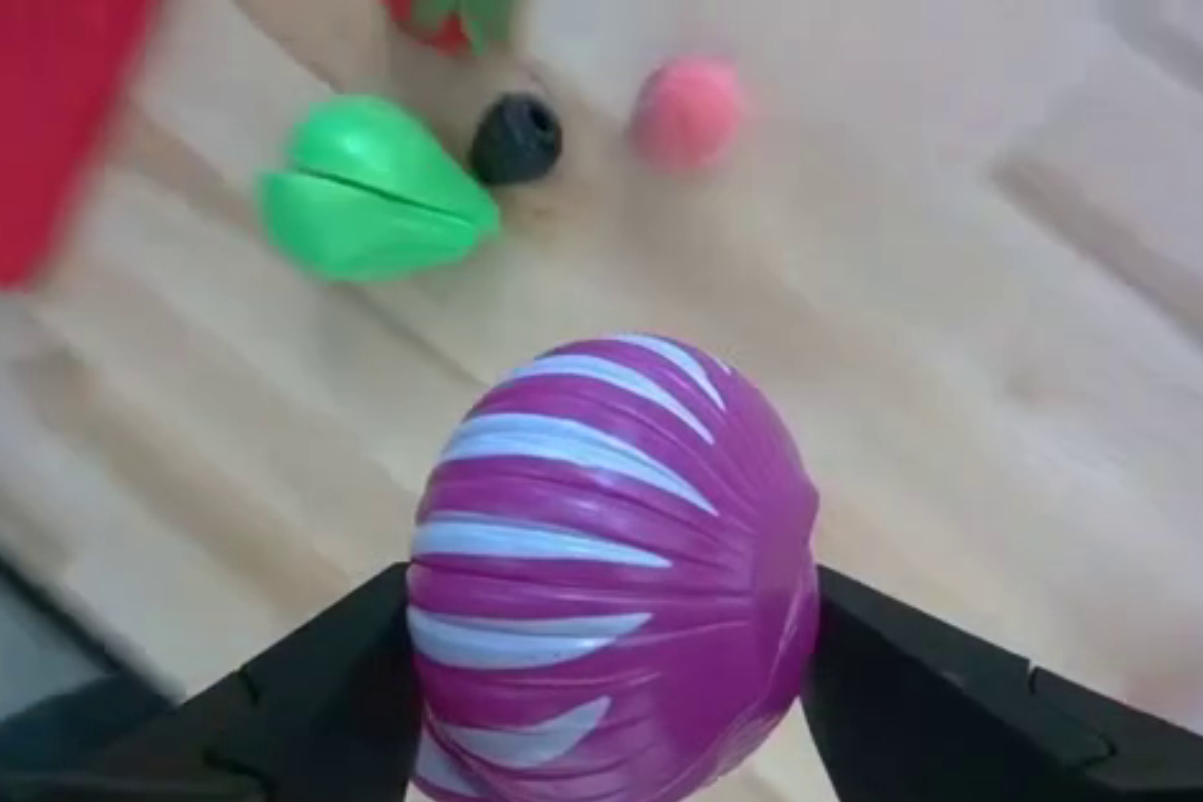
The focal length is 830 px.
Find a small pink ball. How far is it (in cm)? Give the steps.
Pixel: (683, 111)
Endpoints: (640, 99), (737, 131)
Span in pixels = sqrt((737 - 640)**2 + (131 - 99)**2) = 102 px
Actual span ~ 2.5 cm
Depth = focal length * actual span / span in pixels = 830 * 2.5 / 102 = 20.3 cm
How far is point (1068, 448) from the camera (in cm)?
22.2
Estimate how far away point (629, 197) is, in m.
0.23
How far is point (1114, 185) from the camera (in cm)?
20.3
